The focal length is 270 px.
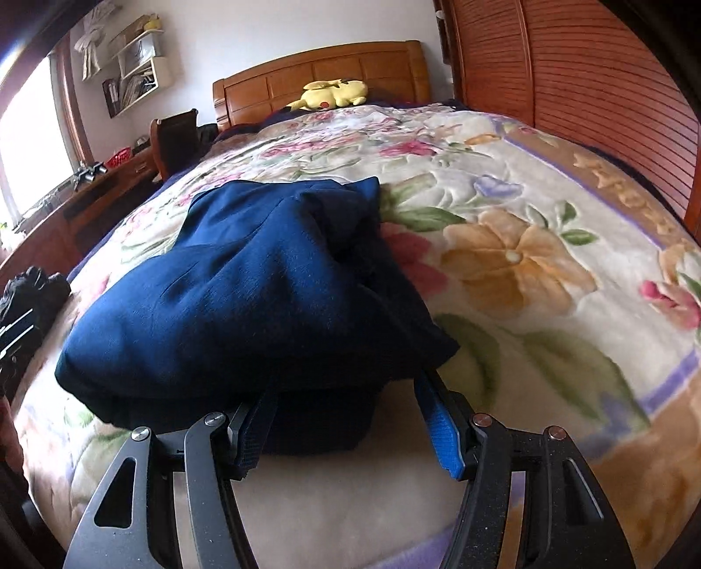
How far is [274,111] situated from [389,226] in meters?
1.517

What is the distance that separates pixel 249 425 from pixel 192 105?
2276mm

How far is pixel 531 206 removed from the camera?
267 mm

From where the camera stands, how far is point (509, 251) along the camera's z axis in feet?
0.699

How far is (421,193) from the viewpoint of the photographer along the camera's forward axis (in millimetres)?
319

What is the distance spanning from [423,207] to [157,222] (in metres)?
0.595

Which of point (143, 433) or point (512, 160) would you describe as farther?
point (512, 160)

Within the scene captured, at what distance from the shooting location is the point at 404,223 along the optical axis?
0.269 m

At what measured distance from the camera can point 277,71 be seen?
123.9cm

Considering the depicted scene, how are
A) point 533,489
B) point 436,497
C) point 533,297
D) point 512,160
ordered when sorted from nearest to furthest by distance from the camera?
point 533,489
point 436,497
point 533,297
point 512,160

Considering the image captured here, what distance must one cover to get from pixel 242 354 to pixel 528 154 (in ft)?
1.777

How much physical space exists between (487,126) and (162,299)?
693 mm

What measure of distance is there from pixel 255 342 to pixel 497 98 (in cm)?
129.3

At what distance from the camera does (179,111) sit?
1.397 meters

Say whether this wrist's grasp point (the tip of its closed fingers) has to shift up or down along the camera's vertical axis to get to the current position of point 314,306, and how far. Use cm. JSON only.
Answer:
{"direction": "up", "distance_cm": 3.4}

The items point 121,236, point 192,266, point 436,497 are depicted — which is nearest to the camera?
point 436,497

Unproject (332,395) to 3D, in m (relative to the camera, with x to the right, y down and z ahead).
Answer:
(-0.007, 0.048, 0.127)

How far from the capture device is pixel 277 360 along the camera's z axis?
99 mm

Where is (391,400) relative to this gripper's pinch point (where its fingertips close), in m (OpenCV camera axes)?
(0.023, 0.018, 0.006)

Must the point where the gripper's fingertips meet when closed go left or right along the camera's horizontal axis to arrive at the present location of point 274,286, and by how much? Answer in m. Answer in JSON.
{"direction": "left", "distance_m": 0.028}

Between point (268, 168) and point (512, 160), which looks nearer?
point (512, 160)

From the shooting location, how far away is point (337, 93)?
119.1cm

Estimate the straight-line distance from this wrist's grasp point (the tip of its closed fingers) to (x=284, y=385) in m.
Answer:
0.038

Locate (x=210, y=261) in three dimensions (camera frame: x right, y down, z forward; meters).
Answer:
(-0.071, -0.020, 0.128)

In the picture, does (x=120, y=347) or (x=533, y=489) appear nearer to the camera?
(x=533, y=489)

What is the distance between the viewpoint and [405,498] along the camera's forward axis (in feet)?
0.310

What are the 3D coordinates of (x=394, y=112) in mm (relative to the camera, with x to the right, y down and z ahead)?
(237, -929, 1102)
